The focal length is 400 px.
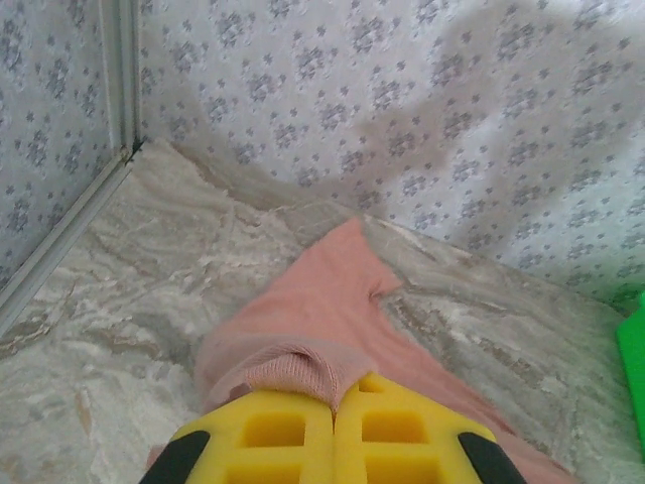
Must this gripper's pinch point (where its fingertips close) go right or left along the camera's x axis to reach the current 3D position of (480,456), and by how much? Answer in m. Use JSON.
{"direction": "right", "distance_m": 0.021}

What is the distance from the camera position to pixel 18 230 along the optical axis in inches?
19.26

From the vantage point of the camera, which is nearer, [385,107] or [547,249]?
[385,107]

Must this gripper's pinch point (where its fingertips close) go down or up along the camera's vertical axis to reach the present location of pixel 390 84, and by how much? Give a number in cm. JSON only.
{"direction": "up", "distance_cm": 25.8}

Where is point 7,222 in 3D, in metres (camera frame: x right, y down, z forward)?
(-0.380, -0.024, 0.464)

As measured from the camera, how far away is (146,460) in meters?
0.402

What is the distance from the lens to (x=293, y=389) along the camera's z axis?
3.02 inches

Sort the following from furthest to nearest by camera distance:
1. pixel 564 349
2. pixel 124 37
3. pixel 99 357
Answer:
pixel 564 349, pixel 124 37, pixel 99 357

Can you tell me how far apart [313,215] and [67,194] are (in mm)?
379

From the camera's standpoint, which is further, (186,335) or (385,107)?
(385,107)

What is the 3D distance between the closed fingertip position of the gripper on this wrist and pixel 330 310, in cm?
48.1

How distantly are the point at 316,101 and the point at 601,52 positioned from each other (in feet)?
1.219

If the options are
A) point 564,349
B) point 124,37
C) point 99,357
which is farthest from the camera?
point 564,349

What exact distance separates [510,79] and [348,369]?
0.562 metres

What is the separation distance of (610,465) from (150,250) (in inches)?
29.35

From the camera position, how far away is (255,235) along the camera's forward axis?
2.053ft

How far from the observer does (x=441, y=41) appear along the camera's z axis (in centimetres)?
50.3

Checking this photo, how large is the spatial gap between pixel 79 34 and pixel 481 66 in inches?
19.95

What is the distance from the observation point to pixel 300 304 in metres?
0.557

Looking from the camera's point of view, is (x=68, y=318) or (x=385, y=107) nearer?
(x=68, y=318)

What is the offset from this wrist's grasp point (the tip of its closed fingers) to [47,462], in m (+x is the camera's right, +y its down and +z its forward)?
(-0.270, 0.176, 0.283)

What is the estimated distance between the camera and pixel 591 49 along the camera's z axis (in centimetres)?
48.5

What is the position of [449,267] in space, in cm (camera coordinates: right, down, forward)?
(22.7, 4.6, 73.1)

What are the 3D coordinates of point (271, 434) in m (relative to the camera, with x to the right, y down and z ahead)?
(-0.010, 0.036, 0.073)

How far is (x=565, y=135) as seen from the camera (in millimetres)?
571

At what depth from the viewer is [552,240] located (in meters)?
0.725

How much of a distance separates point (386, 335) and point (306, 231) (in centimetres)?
21.5
